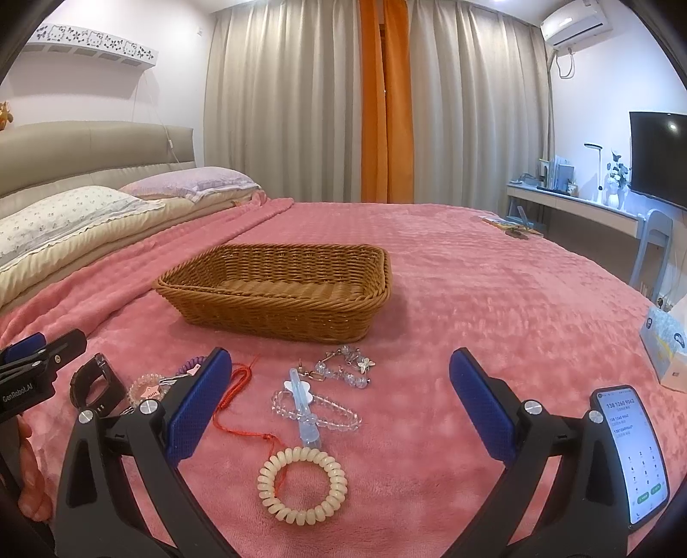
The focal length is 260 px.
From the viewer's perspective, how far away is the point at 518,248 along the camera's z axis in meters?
0.614

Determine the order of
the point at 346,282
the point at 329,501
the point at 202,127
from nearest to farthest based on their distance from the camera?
the point at 329,501
the point at 346,282
the point at 202,127

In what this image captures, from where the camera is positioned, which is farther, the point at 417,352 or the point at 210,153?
the point at 210,153

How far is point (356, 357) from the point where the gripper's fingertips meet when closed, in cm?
12.4

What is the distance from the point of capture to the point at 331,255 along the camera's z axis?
1.304 feet

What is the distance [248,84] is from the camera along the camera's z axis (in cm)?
169.4

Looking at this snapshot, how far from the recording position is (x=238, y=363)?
0.775ft

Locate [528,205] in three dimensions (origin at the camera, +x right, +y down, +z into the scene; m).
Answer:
(1.626, -0.647, 1.834)

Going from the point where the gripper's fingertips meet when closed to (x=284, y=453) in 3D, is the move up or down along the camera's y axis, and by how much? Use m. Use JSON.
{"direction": "down", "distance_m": 0.077}

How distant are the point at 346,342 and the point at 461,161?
207.7cm

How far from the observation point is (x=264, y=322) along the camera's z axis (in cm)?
26.6

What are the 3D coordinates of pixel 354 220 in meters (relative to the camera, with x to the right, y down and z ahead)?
(0.040, -0.211, 0.934)

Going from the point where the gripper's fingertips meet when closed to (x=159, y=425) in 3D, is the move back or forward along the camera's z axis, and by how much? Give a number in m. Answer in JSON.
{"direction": "back", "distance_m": 0.077}

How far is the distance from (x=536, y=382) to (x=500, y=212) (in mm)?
2199

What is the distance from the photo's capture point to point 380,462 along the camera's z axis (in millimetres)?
141

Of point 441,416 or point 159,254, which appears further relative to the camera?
point 159,254

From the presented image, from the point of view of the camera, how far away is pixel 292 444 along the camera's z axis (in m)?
0.154

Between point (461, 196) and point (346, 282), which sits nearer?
point (346, 282)

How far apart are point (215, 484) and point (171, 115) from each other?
219.5cm

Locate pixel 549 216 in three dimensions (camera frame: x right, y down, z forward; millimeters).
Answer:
(1748, -535, 1685)

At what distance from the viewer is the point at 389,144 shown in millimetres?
1833

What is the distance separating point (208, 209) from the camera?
3.028 ft

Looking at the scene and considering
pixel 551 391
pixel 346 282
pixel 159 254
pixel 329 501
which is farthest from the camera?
pixel 159 254

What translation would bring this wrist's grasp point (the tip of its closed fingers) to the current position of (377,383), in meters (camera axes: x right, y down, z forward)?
(0.029, 0.052, 0.083)

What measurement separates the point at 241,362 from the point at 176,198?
2.725 ft

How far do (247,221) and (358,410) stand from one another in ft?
2.656

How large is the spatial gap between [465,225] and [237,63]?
2.303 metres
